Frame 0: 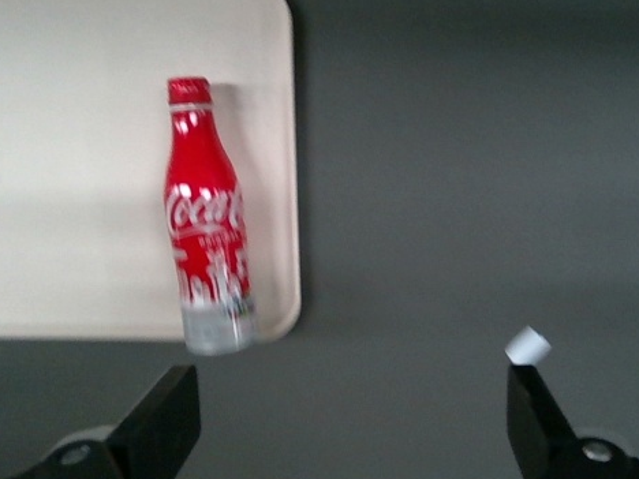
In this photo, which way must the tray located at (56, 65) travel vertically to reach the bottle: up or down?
Down.

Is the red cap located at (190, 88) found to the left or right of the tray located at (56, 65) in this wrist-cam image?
Right.

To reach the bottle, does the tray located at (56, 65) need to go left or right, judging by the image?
Right.

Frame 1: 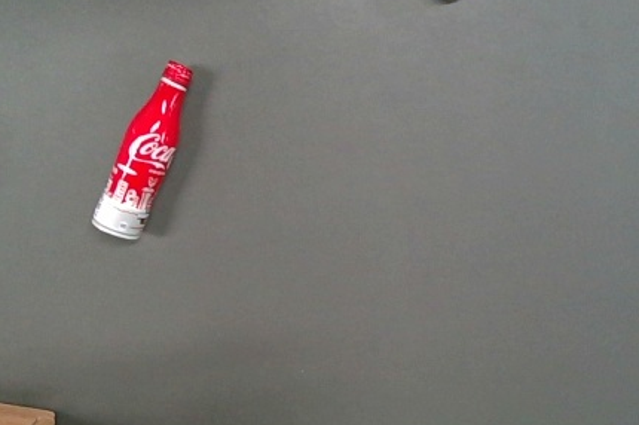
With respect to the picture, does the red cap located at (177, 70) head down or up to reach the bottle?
Down.

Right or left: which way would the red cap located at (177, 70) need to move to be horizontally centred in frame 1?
Right.

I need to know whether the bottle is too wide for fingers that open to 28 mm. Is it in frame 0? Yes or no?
Yes.

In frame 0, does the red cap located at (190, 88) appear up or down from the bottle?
Up.

